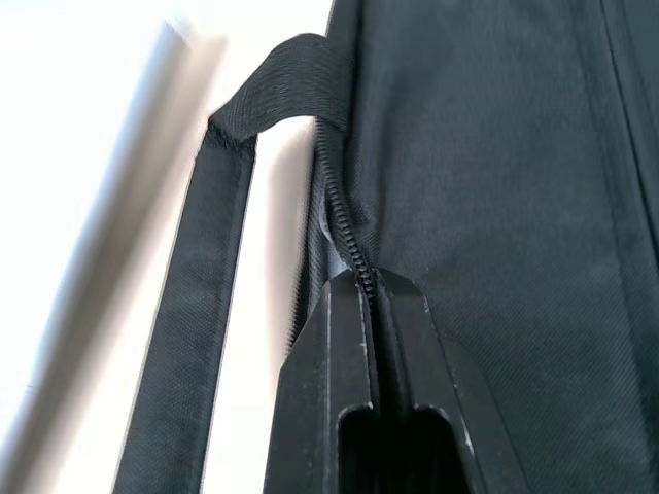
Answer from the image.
**Tell me the distance from the viewpoint to point [500, 196]. (in m)**
0.111 m

**which is deeper point [342, 347] or point [75, 470]**
point [75, 470]

**How far is point [237, 184] from point [71, 449], in m?**
0.096 m

**From where this photo was taken, how far away is point [242, 107], in m?**
0.114 m

